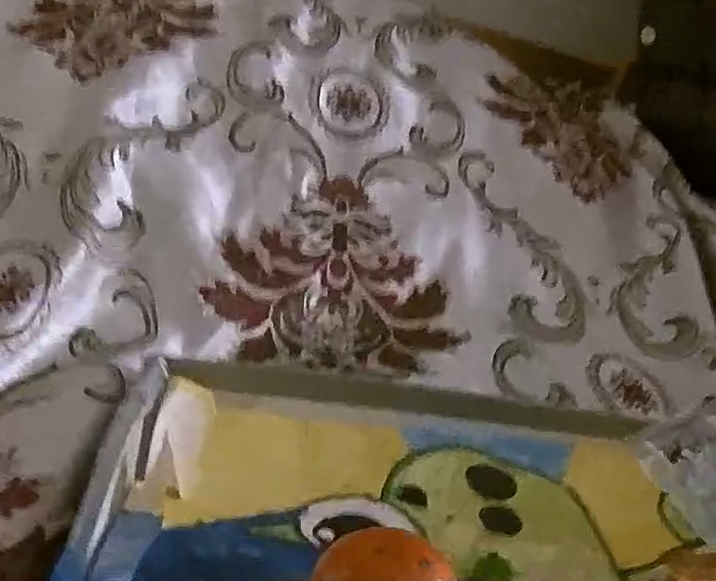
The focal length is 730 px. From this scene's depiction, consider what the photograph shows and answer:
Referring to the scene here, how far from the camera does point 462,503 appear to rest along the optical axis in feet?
1.046

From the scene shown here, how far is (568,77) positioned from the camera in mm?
964

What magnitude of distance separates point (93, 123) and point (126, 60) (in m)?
0.074

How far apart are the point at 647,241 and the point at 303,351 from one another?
1.082 feet

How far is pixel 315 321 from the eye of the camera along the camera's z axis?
439 millimetres

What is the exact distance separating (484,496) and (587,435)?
7.6cm

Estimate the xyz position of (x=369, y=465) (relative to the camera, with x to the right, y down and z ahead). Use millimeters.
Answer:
(5, 81, 328)

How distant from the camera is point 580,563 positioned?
0.969 feet

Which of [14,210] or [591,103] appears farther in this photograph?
[591,103]

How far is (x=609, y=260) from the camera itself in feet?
1.816

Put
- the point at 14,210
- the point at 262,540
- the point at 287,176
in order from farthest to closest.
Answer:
the point at 287,176 → the point at 14,210 → the point at 262,540

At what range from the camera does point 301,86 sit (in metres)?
0.545

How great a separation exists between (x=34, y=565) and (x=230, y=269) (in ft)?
0.794

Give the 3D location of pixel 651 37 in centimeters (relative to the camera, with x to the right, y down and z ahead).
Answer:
(34.4, -31.9, 79.0)

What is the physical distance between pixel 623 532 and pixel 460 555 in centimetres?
8.9

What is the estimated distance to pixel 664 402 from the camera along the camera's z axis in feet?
1.465

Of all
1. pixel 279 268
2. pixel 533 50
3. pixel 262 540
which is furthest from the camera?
pixel 533 50

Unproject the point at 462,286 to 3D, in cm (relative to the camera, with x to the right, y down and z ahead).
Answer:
(7.1, -0.3, 49.4)

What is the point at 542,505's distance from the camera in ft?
1.069

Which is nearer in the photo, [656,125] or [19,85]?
[19,85]

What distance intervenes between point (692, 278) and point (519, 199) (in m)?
0.157

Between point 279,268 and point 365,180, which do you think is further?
point 365,180

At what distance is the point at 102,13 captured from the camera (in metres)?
0.527
